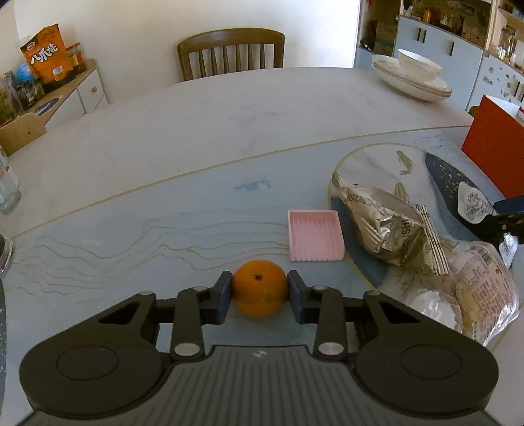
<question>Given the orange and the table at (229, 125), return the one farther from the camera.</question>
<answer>The table</answer>
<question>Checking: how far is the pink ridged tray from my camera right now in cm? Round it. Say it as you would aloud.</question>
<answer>Nineteen centimetres</answer>
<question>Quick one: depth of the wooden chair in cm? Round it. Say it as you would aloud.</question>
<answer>Eighty-one centimetres</answer>
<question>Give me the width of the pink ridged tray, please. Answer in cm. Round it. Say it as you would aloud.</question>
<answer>Four centimetres</answer>
